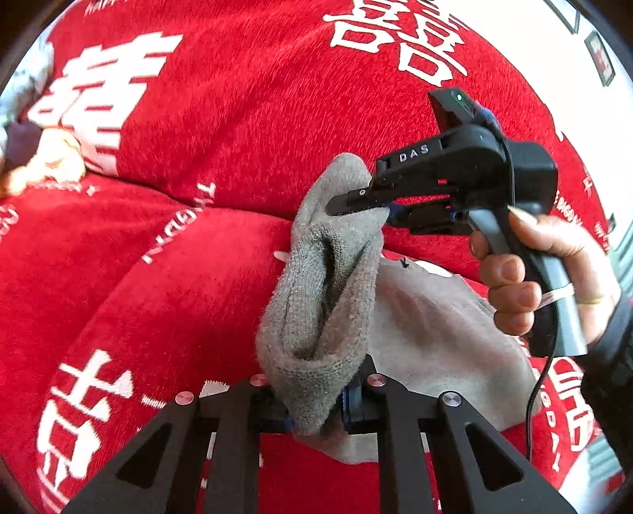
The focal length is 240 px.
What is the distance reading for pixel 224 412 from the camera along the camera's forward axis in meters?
0.06

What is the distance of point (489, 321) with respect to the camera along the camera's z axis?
30.9 centimetres

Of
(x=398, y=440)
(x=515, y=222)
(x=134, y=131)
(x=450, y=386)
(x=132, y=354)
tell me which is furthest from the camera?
(x=134, y=131)

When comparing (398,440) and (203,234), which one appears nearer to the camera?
(398,440)

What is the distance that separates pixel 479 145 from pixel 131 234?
36.5 centimetres

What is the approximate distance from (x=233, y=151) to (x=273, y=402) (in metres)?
0.34

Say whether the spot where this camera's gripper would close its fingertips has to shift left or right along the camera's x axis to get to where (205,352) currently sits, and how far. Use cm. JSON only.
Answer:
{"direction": "left", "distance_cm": 9.0}

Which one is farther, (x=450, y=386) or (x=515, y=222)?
(x=450, y=386)

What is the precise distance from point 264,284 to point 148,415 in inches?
6.90

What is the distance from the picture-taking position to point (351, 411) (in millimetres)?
72

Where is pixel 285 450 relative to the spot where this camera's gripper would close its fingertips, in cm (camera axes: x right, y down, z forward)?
(-2.2, 8.8, 0.0)

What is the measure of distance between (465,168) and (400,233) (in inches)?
11.06

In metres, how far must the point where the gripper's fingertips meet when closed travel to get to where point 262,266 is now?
0.17

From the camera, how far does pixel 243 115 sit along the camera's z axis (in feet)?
0.93

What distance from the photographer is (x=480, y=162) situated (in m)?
0.11

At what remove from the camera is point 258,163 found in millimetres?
323

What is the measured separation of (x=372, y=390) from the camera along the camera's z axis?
0.253 feet

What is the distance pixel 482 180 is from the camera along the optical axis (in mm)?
123

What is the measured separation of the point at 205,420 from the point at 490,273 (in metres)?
0.17

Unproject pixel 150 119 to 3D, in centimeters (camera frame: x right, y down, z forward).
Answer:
(-25.4, -22.7, 24.9)

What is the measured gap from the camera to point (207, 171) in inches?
12.88

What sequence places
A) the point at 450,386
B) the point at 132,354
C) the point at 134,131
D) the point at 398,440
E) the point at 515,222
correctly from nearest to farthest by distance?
1. the point at 398,440
2. the point at 515,222
3. the point at 132,354
4. the point at 450,386
5. the point at 134,131

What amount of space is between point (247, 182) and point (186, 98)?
0.17 meters

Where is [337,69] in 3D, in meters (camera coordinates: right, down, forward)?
(0.027, -0.292, 0.265)

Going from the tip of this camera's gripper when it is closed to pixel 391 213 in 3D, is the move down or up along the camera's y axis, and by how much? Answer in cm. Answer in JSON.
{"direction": "up", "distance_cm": 8.6}

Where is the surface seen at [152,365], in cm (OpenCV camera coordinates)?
(-12.8, 7.4, 14.5)

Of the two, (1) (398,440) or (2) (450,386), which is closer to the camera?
(1) (398,440)
